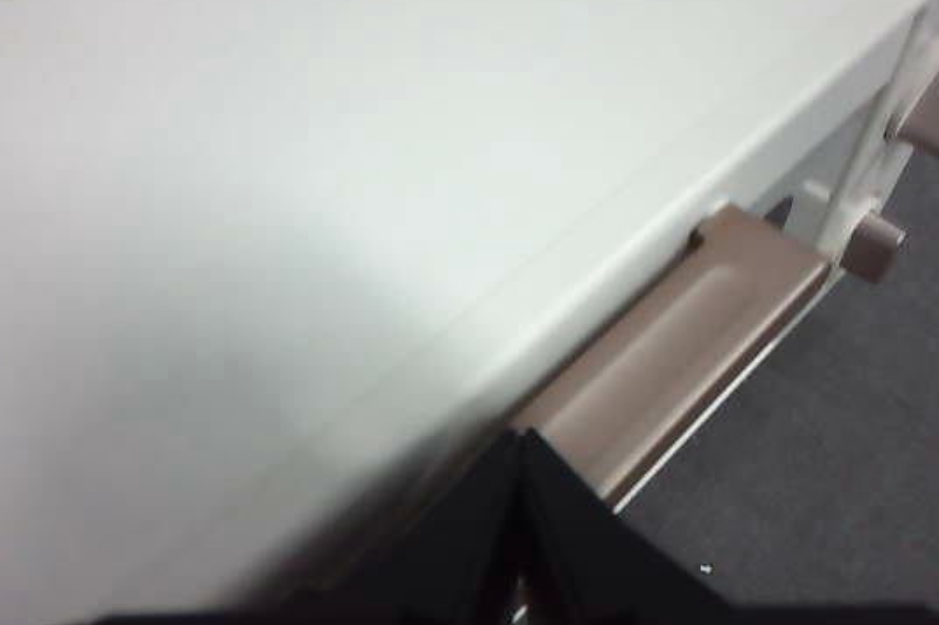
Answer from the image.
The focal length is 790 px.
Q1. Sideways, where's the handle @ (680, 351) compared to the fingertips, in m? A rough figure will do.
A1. Right 0.03 meters.

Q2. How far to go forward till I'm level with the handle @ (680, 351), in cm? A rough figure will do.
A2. 4 centimeters.

